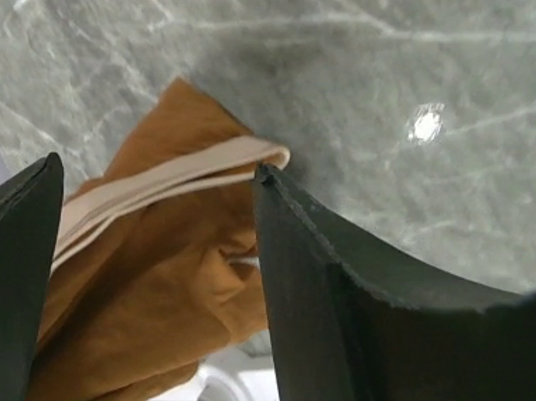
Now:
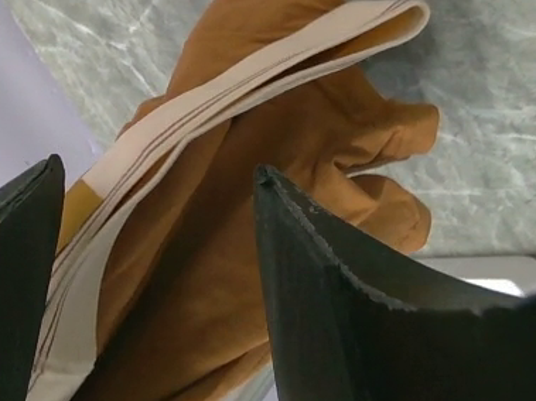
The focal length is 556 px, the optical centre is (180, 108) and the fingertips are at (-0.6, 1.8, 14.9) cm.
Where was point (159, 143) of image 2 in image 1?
[95, 214]
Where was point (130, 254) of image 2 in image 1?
[58, 292]
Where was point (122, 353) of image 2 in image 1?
[43, 369]
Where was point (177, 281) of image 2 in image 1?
[88, 321]
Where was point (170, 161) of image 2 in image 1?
[101, 229]
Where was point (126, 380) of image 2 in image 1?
[38, 394]
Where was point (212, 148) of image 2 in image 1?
[130, 225]
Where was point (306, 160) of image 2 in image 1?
[198, 245]
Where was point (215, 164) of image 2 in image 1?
[130, 237]
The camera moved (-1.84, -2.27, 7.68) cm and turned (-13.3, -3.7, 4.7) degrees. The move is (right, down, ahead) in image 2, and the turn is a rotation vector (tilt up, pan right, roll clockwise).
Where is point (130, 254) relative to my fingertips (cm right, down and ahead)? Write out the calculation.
Same point in image 1: (58, 292)
Lens distortion: small
Corrected for the turn = (58, 292) rotated by (13.3, 3.7, -4.7) degrees = (110, 163)
Parallax in y = 163 - 254 = -91 px
Pixels from centre = 163 - 108 = 55 px
Depth = (focal length * move down - pixels from centre * move ahead) / parallax = (556 * (-2.27) - 55 * 7.68) / (-91) = (-1262.12 - 422.4) / (-91) = -1684.52 / (-91) = 18.5 cm
Right of the camera = (x - centre x) * depth / focal length = (130 - 180) * 18.5 / 556 = -1.7 cm
Down from the camera = (y - centre y) * depth / focal length = (254 - 108) * 18.5 / 556 = 4.9 cm
Offset = (right, down, depth) - fingertips = (-1.7, 4.9, 18.5) - (-0.6, 1.8, 14.9) = (-1.1, 3.1, 3.6) cm
Would closing now pinch that exact spot? no
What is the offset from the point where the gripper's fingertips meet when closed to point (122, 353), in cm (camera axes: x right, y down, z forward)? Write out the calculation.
Same point in image 1: (43, 369)
Lens distortion: small
Corrected for the turn = (43, 369) rotated by (13.3, 3.7, -4.7) degrees = (104, 230)
Parallax in y = 230 - 353 = -123 px
Pixels from centre = 230 - 108 = 122 px
Depth = (focal length * move down - pixels from centre * move ahead) / parallax = (556 * (-2.27) - 122 * 7.68) / (-123) = (-1262.12 - 936.96) / (-123) = -2199.08 / (-123) = 17.9 cm
Right of the camera = (x - centre x) * depth / focal length = (122 - 180) * 17.9 / 556 = -1.9 cm
Down from the camera = (y - centre y) * depth / focal length = (353 - 108) * 17.9 / 556 = 7.9 cm
Offset = (right, down, depth) - fingertips = (-1.9, 7.9, 17.9) - (-0.6, 1.8, 14.9) = (-1.3, 6.1, 3.0) cm
Would closing now pinch that exact spot? no
